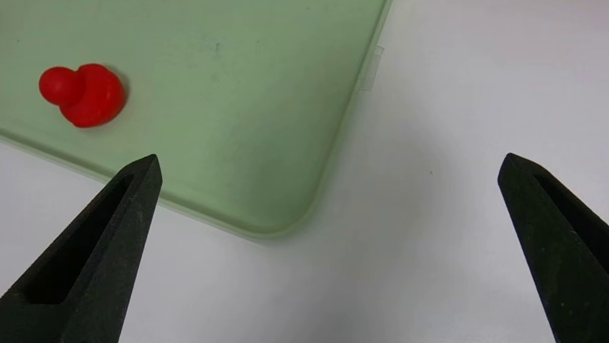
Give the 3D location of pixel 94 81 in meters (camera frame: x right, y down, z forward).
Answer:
(-0.143, -0.061, 0.298)

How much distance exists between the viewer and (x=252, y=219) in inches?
10.96

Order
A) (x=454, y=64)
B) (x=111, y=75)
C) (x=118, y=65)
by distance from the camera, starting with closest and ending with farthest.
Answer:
(x=454, y=64), (x=111, y=75), (x=118, y=65)

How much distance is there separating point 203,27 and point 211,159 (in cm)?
9.9

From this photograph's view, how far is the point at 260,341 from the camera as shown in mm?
261

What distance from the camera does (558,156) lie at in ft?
0.823

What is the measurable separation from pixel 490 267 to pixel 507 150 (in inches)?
2.64

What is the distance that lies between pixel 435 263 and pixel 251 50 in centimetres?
18.3

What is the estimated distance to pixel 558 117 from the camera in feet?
0.840

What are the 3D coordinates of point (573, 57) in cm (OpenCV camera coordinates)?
(15.5, -6.5, 26.2)

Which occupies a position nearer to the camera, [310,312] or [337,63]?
[310,312]

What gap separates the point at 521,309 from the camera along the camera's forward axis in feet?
0.776

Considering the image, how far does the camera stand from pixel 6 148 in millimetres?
336

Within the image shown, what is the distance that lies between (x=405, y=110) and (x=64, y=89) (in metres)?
0.219

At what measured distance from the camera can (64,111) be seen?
0.979ft

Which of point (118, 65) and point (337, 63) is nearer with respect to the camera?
point (337, 63)

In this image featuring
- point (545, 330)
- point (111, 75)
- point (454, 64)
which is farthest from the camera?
point (111, 75)

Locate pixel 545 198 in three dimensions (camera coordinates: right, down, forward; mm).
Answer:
(52, 6, 97)

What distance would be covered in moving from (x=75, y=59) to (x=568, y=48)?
1.108ft

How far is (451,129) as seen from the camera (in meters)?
0.267

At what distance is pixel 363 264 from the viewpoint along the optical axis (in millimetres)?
259

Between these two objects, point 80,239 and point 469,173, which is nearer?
point 80,239
